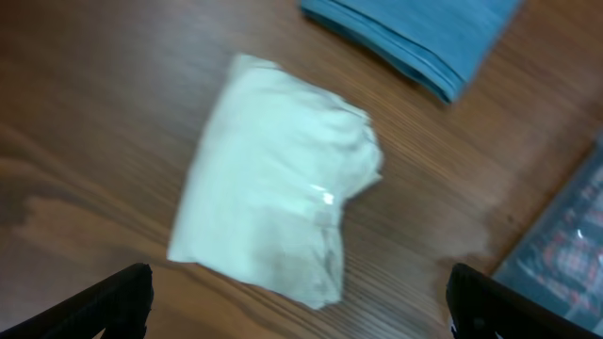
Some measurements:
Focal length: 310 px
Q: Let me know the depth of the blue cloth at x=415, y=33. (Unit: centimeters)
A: About 26.1 centimeters
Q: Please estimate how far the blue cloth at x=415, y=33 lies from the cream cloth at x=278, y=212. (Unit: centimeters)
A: About 19.3 centimeters
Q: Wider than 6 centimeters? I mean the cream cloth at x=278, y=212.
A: Yes
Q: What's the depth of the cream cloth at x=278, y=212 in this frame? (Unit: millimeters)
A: About 258 millimeters
